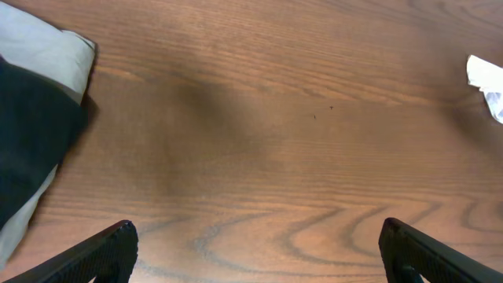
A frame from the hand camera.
[request] Between the dark garment at (42, 117) and the white garment at (48, 50), which sits closer to the tool tip?
A: the white garment
B: the dark garment
[reply] B
